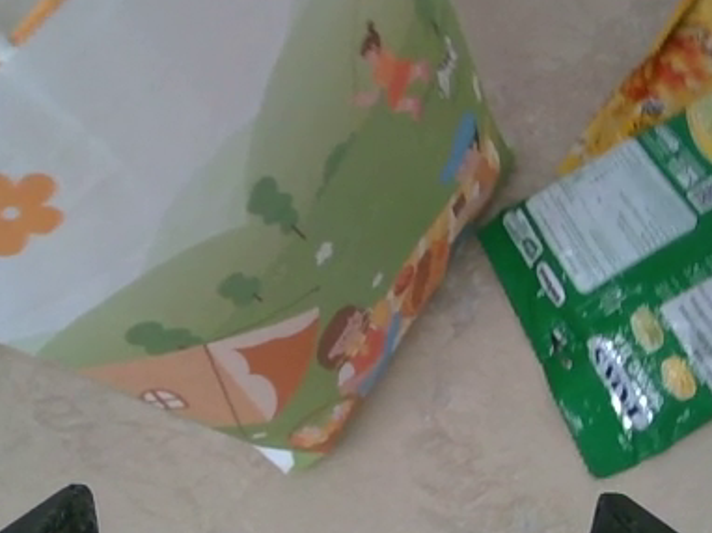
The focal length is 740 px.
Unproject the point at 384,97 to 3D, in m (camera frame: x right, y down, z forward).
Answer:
(0.010, -0.057, 0.252)

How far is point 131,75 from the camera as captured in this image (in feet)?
0.55

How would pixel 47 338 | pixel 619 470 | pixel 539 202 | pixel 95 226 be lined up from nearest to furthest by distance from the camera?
pixel 95 226, pixel 47 338, pixel 619 470, pixel 539 202

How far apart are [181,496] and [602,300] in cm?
24.0

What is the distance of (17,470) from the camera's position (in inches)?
17.36

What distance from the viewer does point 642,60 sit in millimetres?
394

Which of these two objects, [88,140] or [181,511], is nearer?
[88,140]

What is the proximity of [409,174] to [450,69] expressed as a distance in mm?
46

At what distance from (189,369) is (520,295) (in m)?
0.17

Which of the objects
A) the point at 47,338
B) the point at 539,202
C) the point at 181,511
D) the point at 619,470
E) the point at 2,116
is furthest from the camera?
the point at 181,511

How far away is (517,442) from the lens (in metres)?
0.34

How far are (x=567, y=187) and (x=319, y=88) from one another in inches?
6.80

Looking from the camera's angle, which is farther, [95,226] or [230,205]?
[230,205]

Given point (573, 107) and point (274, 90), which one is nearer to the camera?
point (274, 90)

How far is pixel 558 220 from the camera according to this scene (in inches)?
13.65

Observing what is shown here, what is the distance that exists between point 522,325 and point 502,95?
14.0cm

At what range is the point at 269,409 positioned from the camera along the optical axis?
0.30 metres

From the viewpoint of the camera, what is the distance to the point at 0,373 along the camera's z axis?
47.8cm

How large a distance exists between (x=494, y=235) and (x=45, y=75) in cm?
26.1

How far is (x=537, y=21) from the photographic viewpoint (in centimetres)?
43.1

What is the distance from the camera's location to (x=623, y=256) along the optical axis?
32.6cm

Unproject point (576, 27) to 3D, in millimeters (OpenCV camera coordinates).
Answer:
(125, -135, 419)

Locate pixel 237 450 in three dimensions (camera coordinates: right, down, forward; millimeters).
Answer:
(-64, 99, 391)
